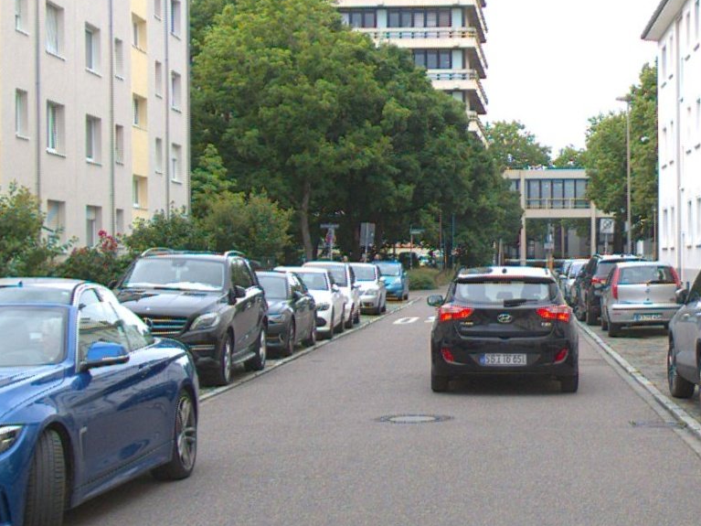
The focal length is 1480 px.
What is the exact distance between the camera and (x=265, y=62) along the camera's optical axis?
7348 centimetres

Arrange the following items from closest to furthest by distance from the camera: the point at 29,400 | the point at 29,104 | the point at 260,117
1. the point at 29,400
2. the point at 29,104
3. the point at 260,117

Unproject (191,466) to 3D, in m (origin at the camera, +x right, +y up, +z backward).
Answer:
(-1.17, -1.44, -11.17)

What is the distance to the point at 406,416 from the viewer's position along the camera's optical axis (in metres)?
14.9

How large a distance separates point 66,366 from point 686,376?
943cm

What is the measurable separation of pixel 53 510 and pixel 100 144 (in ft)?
136

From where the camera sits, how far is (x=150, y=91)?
55.4 m

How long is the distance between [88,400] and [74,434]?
254 millimetres

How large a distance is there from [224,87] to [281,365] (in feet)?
185

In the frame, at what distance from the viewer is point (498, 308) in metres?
16.9

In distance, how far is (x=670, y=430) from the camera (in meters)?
13.4

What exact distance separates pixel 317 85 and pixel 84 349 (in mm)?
65803

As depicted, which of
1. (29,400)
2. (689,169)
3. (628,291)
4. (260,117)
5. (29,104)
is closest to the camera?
(29,400)

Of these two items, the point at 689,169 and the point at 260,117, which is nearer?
the point at 689,169

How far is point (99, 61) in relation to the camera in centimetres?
4908

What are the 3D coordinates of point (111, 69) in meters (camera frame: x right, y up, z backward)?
(-7.83, 6.11, -50.04)

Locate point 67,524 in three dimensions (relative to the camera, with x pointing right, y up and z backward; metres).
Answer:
(-1.55, -1.38, -8.42)

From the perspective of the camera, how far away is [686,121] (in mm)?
50233

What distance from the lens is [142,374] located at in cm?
1040

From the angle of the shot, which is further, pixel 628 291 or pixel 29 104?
pixel 29 104

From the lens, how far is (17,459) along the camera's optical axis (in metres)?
8.05

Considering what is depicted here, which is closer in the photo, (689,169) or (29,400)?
(29,400)

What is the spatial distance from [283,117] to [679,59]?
85.8 feet
